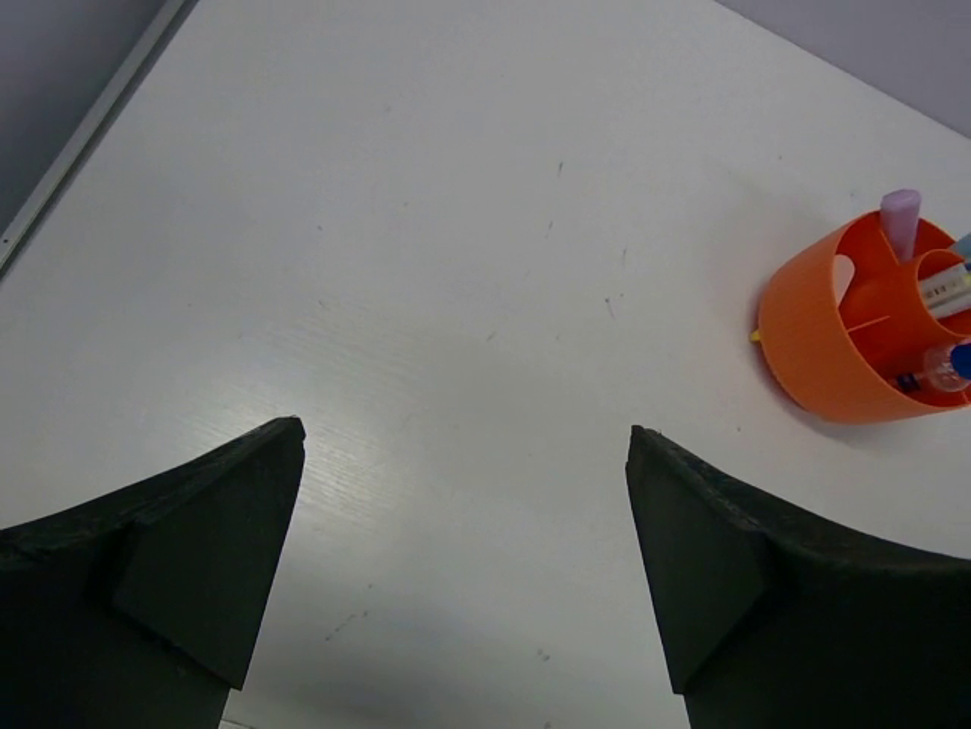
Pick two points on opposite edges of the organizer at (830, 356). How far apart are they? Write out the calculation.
Real size ≈ 14.2 cm
Opposite edges: (850, 224), (879, 421)
Size in pixels = √((879 - 850)² + (421 - 224)²) = 199 px
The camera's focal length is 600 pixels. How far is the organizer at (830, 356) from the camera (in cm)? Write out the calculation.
Depth = focal length · real size / size in pixels = 600 · 14.2 / 199 = 42.8 cm
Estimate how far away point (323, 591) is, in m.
0.35
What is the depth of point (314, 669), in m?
0.34
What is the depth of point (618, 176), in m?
0.49
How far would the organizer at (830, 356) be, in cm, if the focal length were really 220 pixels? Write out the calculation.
Depth = focal length · real size / size in pixels = 220 · 14.2 / 199 = 15.7 cm
